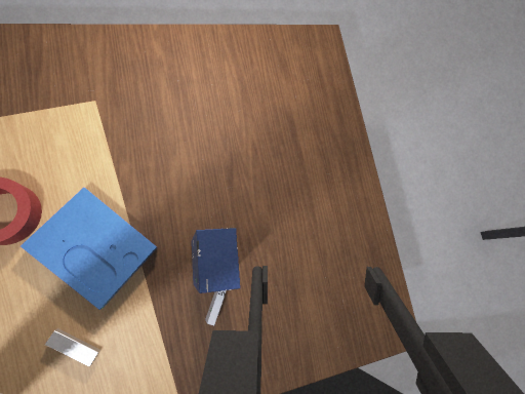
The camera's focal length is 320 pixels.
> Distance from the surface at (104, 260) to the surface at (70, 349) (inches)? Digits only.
6.2
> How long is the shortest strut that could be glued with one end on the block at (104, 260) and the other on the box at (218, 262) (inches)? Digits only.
2.6
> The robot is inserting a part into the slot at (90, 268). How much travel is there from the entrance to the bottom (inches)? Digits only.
0.2
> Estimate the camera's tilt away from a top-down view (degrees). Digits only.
18
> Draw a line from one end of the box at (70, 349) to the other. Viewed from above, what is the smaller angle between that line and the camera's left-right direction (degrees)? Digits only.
28
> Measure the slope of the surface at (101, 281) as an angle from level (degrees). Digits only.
0
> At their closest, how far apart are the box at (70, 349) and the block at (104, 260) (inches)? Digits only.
2.5
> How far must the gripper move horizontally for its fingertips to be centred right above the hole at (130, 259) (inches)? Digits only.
6.1
